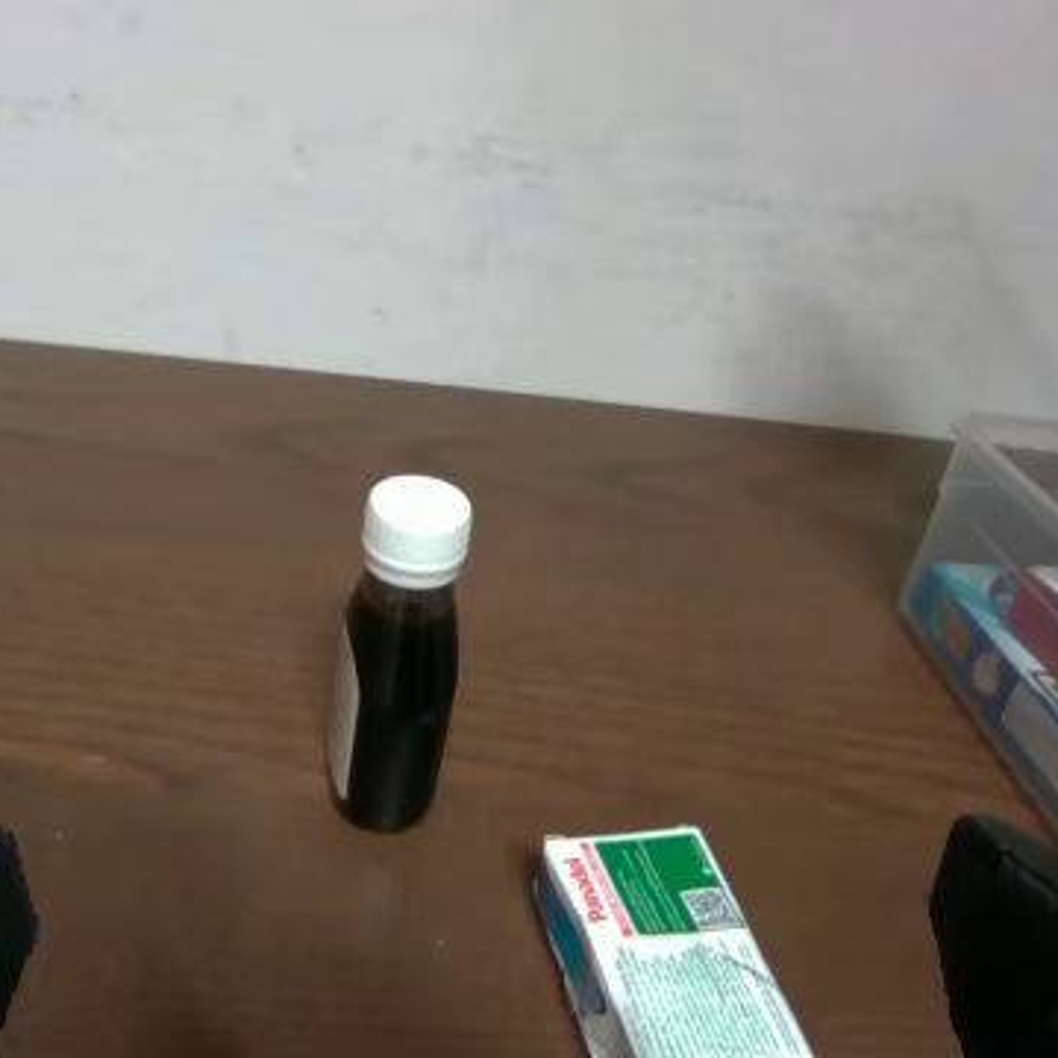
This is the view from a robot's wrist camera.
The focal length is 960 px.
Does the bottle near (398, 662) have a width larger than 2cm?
yes
